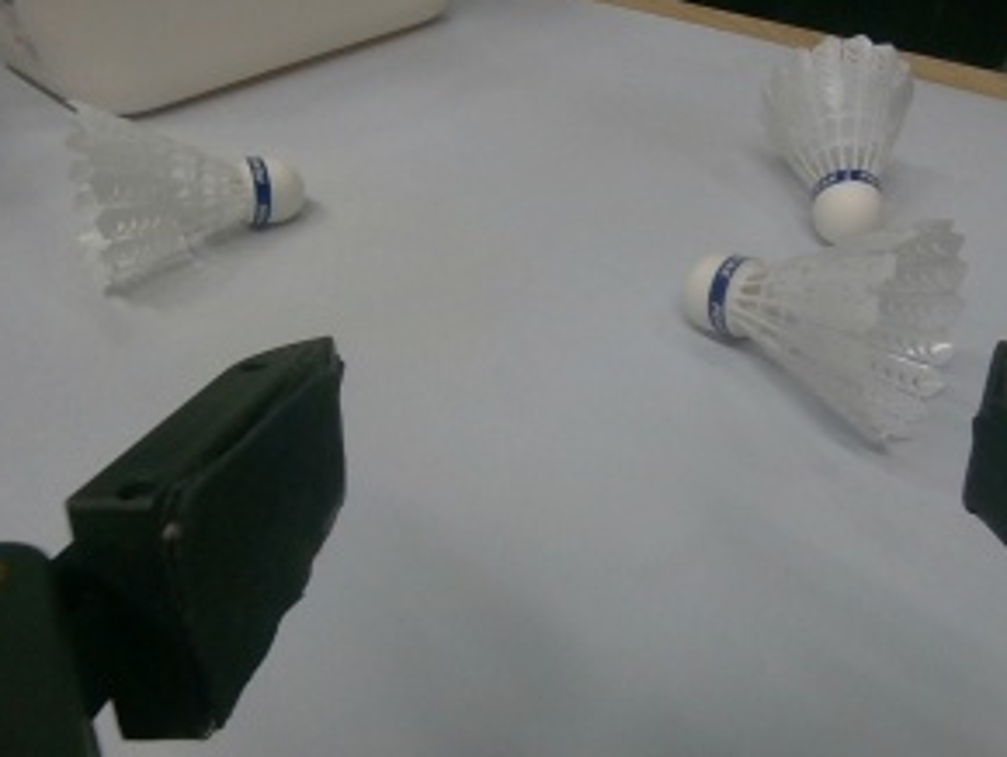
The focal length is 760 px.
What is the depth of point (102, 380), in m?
0.238
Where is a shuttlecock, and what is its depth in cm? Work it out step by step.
Position in the image: (849, 310)
Opposite edges: (819, 253), (847, 421)
Size in pixels = sqrt((847 - 819)**2 + (421 - 253)**2) = 170 px
True size ~ 4.7 cm
Distance = focal length * true size / size in pixels = 760 * 4.7 / 170 = 21.0 cm
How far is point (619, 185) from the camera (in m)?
0.331
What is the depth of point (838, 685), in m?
0.165
